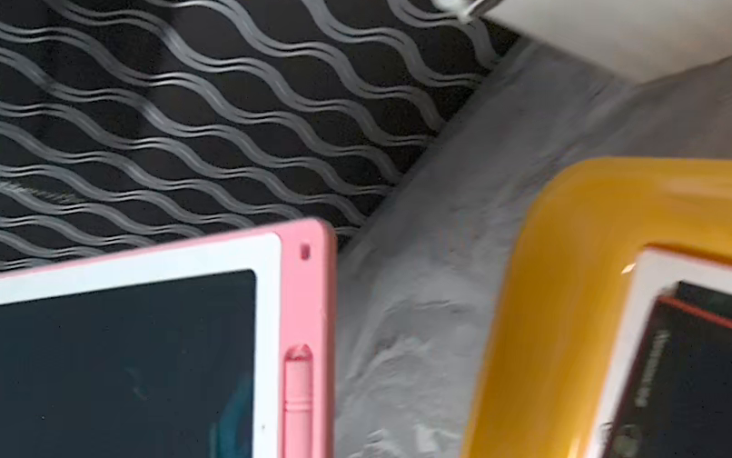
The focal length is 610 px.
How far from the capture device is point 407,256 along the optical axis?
56.9 centimetres

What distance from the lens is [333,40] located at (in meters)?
0.528

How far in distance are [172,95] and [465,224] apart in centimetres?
26.9

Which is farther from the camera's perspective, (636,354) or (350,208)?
(350,208)

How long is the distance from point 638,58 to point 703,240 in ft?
0.311

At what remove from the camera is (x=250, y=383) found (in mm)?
198

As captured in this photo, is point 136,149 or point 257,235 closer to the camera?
point 257,235

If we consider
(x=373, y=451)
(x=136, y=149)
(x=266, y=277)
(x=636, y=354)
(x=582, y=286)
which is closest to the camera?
(x=266, y=277)

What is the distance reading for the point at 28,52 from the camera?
1.808 feet

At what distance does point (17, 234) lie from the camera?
0.728m

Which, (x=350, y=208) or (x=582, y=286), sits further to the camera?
(x=350, y=208)

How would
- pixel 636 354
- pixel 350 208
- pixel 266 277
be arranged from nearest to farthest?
pixel 266 277
pixel 636 354
pixel 350 208

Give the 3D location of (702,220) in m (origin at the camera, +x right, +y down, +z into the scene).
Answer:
(0.149, -0.005, 0.250)

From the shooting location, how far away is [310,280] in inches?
7.69

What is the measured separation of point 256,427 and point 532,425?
17.5cm

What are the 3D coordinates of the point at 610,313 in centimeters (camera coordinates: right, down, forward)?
(13.0, 4.1, 30.5)

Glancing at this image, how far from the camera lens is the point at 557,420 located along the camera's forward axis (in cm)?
31.2

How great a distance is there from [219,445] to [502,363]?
0.157 meters

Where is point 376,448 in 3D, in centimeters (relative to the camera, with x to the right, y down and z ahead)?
(1.1, 18.8, 55.0)

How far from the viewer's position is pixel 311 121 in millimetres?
596

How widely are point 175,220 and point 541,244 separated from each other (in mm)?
492

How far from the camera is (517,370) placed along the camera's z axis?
0.309m

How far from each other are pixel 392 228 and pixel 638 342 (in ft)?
1.115
